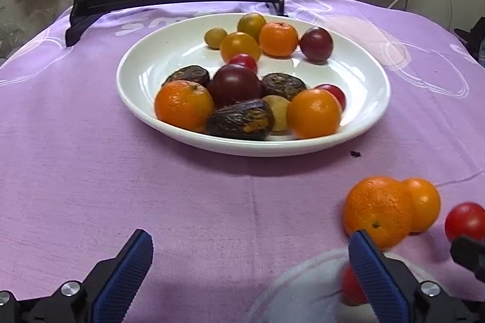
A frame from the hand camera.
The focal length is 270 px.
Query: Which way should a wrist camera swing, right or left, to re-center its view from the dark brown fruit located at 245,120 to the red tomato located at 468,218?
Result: Right.
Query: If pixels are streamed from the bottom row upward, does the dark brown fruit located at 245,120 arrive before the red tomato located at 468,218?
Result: No.
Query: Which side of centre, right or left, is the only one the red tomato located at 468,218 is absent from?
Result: Left.
